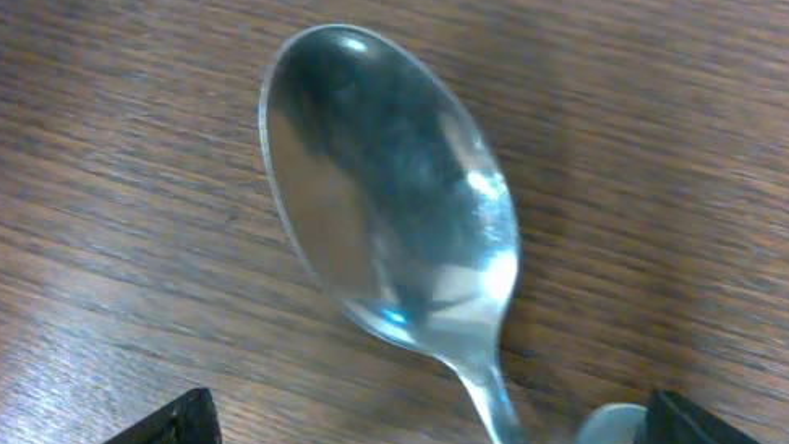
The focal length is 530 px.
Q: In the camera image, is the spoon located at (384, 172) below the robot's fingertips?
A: No
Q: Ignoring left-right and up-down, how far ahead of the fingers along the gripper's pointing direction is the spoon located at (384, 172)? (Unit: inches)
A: Roughly 1.1 in
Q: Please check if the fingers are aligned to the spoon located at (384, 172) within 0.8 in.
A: No
